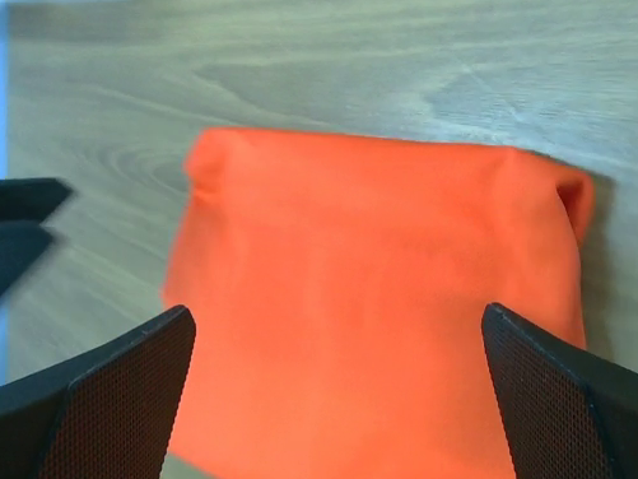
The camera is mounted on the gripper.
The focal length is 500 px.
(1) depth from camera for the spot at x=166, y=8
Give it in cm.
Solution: 37.7 cm
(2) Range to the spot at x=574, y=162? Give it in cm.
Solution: 19.6 cm
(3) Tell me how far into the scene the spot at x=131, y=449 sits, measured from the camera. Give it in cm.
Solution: 11.1 cm
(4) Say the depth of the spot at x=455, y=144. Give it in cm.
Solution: 22.3 cm
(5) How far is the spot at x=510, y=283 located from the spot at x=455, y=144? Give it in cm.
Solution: 6.8 cm
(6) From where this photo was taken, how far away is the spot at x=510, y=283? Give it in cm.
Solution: 19.7 cm
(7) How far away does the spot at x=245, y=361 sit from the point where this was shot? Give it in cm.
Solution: 29.8 cm
